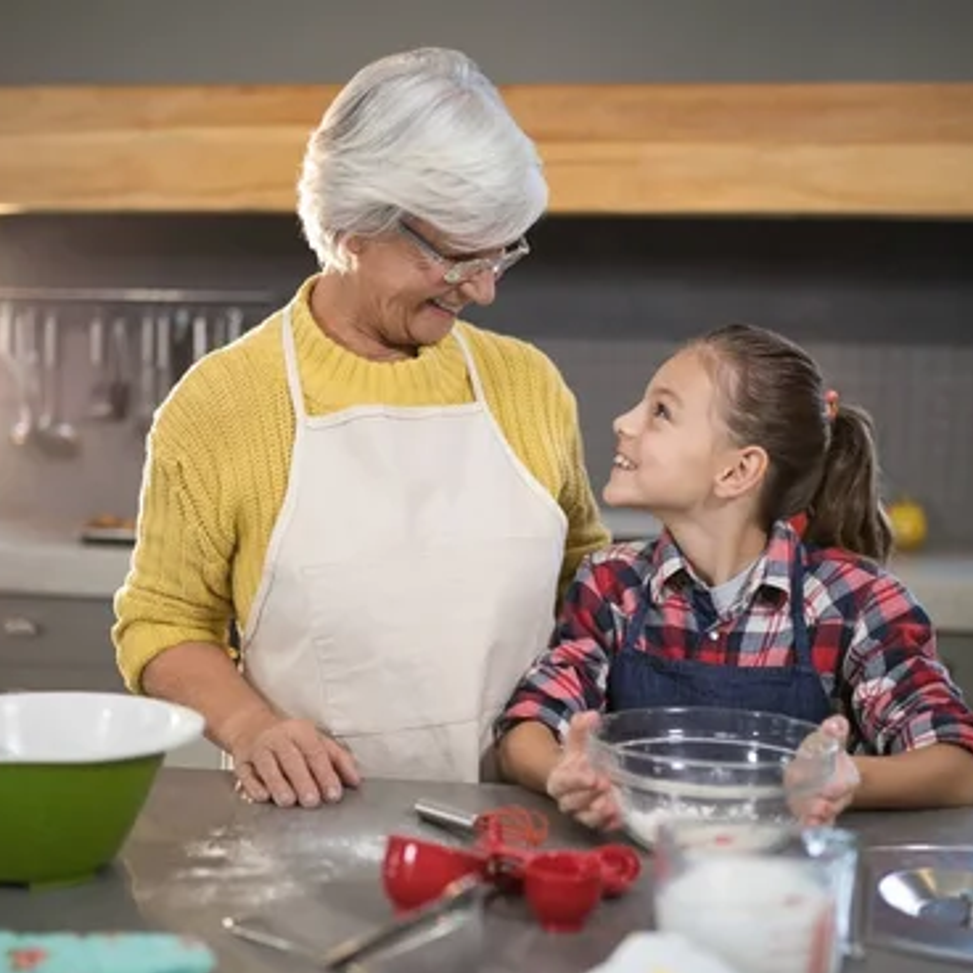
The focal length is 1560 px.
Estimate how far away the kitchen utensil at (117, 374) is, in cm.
362.3
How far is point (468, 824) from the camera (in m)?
1.28
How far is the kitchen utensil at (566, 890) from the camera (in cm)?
107.7
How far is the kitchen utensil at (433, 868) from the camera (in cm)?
111.3
